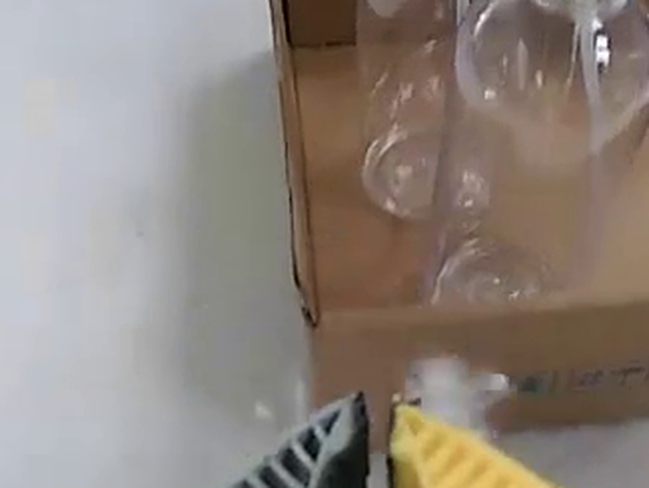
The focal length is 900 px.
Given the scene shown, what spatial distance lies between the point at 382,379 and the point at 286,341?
51 millimetres

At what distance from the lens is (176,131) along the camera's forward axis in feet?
0.938

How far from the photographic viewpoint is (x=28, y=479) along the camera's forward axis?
21.5cm

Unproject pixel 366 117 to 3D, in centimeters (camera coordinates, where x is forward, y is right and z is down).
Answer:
(26.5, 1.2, -3.7)

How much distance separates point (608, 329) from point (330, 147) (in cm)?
12.0

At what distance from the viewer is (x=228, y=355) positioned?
0.763ft

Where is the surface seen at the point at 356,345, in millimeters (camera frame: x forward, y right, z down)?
(180, 6, 20)

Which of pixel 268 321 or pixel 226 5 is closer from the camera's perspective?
pixel 268 321

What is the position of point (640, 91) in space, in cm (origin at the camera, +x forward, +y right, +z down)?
(16.7, 6.0, -2.9)

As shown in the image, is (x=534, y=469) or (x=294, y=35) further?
(x=294, y=35)

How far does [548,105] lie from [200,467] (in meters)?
0.115

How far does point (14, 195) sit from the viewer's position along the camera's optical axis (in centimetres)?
27.1

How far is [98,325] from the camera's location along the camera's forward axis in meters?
0.241

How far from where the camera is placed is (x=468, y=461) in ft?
0.368

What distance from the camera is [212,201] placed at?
0.266 metres

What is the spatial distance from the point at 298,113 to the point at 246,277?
63 mm

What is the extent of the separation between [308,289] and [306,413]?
0.046 meters

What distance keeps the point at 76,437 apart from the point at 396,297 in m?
0.084

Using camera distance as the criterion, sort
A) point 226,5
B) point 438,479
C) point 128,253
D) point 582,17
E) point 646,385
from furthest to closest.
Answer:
point 226,5 > point 128,253 > point 646,385 > point 582,17 > point 438,479

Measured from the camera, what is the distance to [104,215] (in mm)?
265

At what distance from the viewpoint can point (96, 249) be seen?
25.7cm

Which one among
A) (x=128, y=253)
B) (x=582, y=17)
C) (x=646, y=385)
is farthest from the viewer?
(x=128, y=253)

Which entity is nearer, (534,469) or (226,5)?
(534,469)
